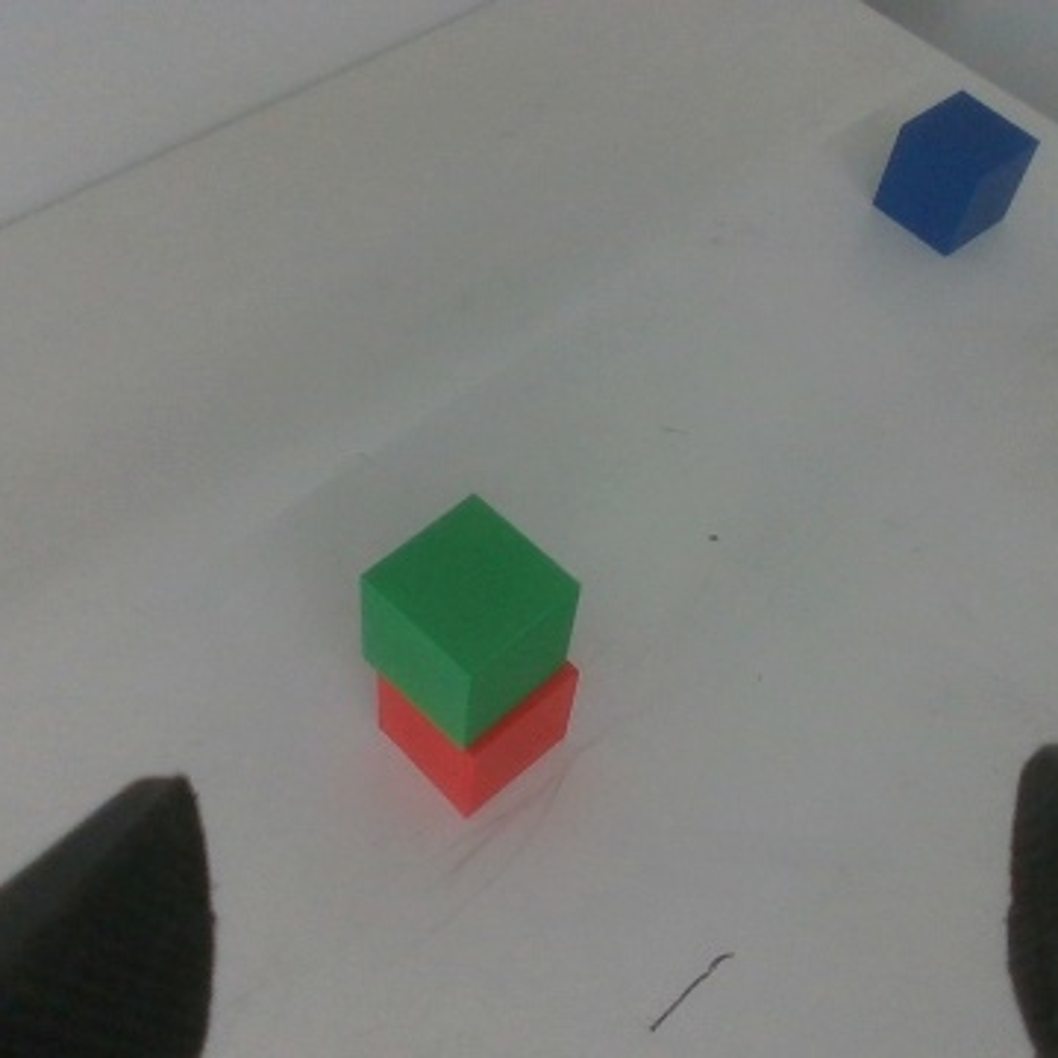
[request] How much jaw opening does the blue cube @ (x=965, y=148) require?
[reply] It measures about 7 centimetres.
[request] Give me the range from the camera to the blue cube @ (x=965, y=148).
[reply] It's roughly 69 centimetres from the lens.
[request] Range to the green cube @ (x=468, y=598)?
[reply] 41 centimetres from the camera.
